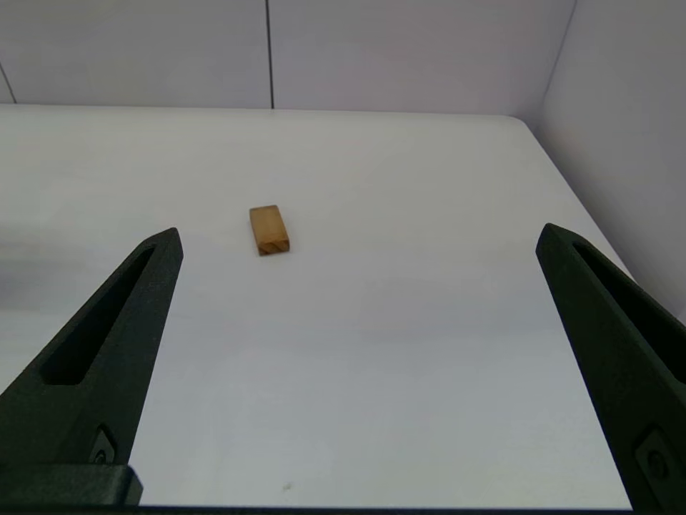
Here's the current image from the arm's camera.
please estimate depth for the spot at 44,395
approximately 6.8 centimeters

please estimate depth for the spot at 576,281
approximately 10.8 centimeters

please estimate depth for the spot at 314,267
approximately 40.7 centimeters

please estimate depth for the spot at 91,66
approximately 62.2 centimeters

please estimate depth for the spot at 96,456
approximately 7.1 centimeters

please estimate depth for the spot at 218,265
approximately 40.3 centimeters

